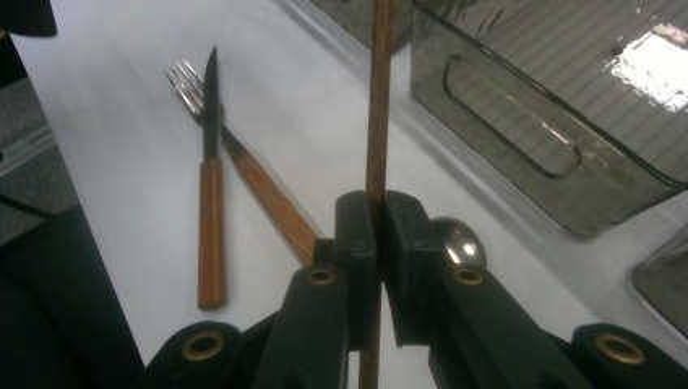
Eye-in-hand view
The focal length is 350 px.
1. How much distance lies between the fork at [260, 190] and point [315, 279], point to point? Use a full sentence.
A string stretched from the fork at [260, 190] to point [315, 279] would measure 16.7 centimeters.
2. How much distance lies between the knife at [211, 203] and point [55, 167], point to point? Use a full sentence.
A string stretched from the knife at [211, 203] to point [55, 167] would measure 116.9 centimeters.
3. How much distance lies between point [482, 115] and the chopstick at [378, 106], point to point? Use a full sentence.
A string stretched from point [482, 115] to the chopstick at [378, 106] would measure 13.6 centimeters.
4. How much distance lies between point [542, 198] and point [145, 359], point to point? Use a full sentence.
A string stretched from point [542, 198] to point [145, 359] would measure 24.4 centimeters.
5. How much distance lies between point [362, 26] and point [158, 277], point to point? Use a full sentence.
A string stretched from point [362, 26] to point [158, 277] would measure 22.2 centimeters.
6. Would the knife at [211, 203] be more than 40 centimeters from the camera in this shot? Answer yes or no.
No
